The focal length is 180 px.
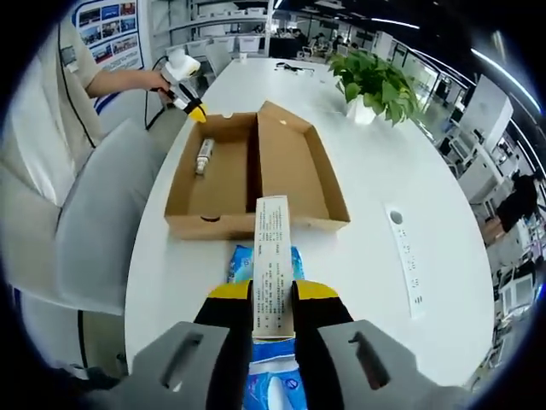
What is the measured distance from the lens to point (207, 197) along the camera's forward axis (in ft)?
1.177

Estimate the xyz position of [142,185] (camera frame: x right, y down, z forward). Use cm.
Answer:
(-34.0, -4.2, 37.3)

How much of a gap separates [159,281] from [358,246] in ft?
1.262

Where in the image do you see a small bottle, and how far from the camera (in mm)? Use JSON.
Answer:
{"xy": [204, 155], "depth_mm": 391}

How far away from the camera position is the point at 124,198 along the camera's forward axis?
0.322 m

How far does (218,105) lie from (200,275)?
0.610m

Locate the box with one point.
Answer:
(257, 224)

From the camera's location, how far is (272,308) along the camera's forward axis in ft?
0.339

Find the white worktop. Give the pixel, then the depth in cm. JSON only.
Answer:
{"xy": [401, 197], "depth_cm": 40.8}

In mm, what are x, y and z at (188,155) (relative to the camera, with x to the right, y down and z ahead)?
(-180, -98, 345)

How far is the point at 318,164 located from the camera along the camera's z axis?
406mm

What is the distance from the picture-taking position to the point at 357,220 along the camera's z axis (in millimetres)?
357

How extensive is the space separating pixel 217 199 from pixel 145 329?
0.303 m

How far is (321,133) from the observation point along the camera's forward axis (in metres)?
0.532

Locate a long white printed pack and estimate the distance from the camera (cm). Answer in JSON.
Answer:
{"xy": [272, 257], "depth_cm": 12.6}

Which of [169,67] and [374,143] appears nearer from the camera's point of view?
[169,67]

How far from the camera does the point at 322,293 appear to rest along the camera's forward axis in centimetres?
9.0

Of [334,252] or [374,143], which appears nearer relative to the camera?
[334,252]

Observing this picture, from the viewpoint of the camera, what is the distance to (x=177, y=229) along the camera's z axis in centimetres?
26.5

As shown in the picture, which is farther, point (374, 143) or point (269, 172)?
point (374, 143)

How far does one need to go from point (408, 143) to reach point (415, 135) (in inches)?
7.34
